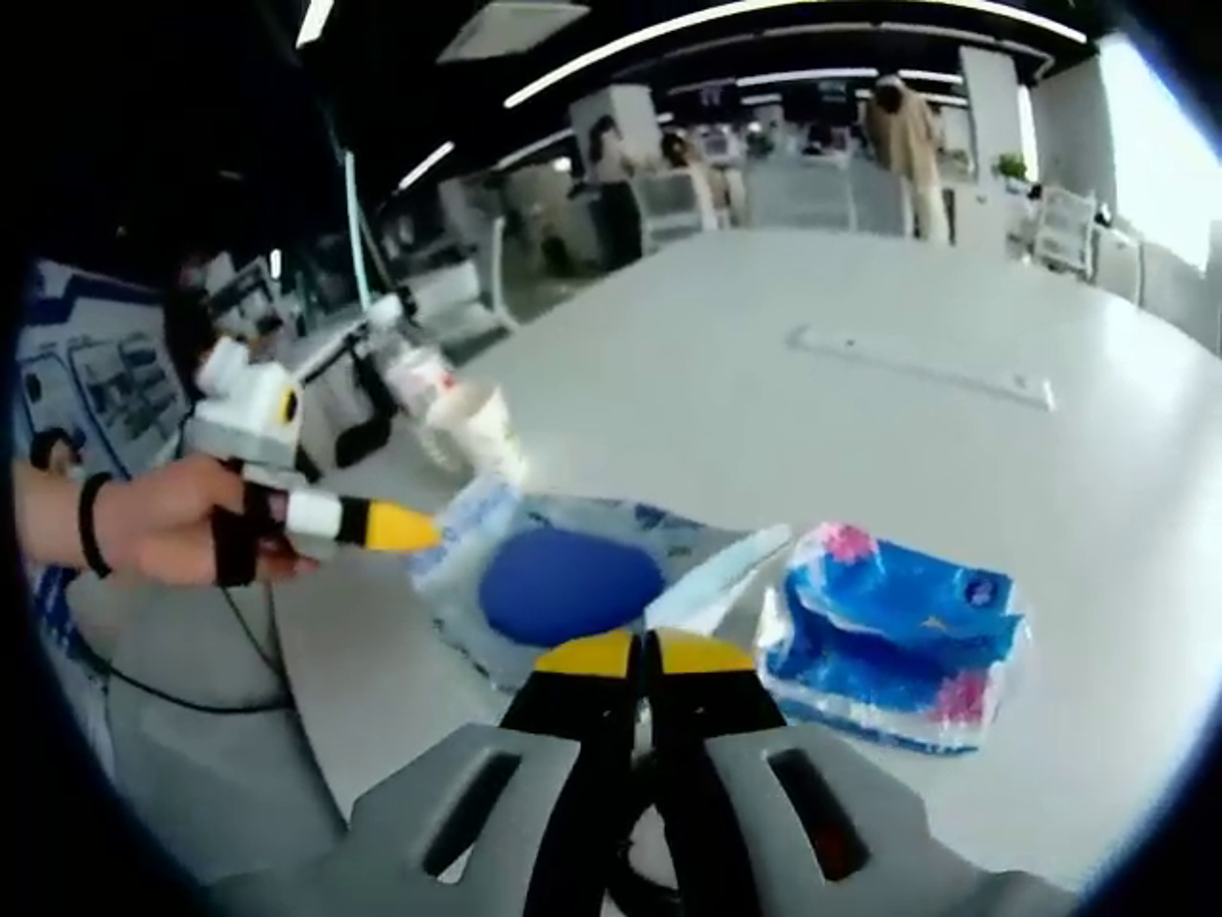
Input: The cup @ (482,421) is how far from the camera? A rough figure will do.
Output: 28cm
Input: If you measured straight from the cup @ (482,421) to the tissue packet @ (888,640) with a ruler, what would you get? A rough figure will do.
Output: 29cm
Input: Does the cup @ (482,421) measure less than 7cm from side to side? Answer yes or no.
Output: yes
